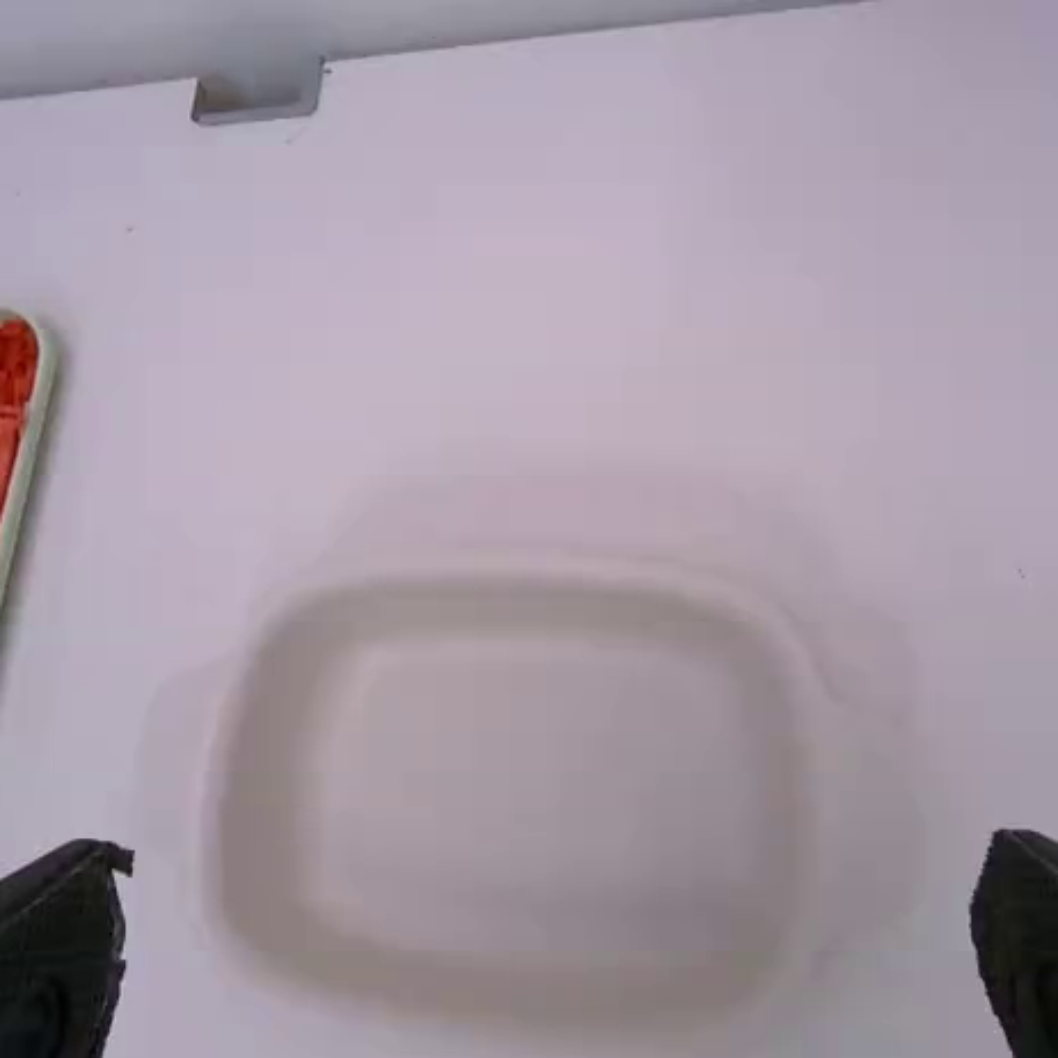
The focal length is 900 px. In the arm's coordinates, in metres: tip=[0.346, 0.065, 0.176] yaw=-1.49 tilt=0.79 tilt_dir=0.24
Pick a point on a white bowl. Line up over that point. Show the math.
White bowl: at (524, 778)
Where the gripper would land: (661, 871)
Gap right in the image ≈ -0.045 m
Gap up in the image ≈ 0.030 m
Image right, in the arm's axes = (cos(yaw), sin(yaw)) = (cos(-1.49), sin(-1.49)) = (0.081, -0.997)
Image up, in the arm's axes = (-sin(yaw), cos(yaw)) = (0.997, 0.081)
Move = gap right × image right + gap up × image up = -0.045 × (0.081, -0.997) + 0.030 × (0.997, 0.081) = (0.026, 0.047) m
New position = tip + move = (0.346, 0.065) + (0.026, 0.047) = (0.372, 0.112) m
Length of the move = √(0.026² + 0.047²) = 0.054 m
Already lined up (within 0.02 m)? 0.054 ≥ 0.02, so no
